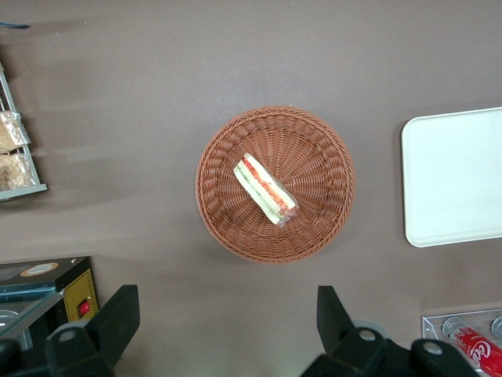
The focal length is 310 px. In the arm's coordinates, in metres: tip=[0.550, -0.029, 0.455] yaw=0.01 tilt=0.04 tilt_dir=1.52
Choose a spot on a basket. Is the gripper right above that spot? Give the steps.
Basket: at (227, 220)
Where the gripper would land: (245, 190)
Gap right in the image ≈ -0.036 m
Gap up in the image ≈ -0.059 m
Image right, in the arm's axes = (cos(yaw), sin(yaw)) = (cos(0.01), sin(0.01)) = (1.000, 0.010)
Image up, in the arm's axes = (-sin(yaw), cos(yaw)) = (-0.010, 1.000)
Move = gap right × image right + gap up × image up = -0.036 × (1.000, 0.010) + (-0.059) × (-0.010, 1.000) = (-0.035, -0.059) m
Target = tip + move = (0.550, -0.029) + (-0.035, -0.059) = (0.515, -0.088) m
Length of the move = √((-0.035)² + (-0.059)²) = 0.069 m
Lined up (within 0.02 m)? 0.069 ≥ 0.02, so no
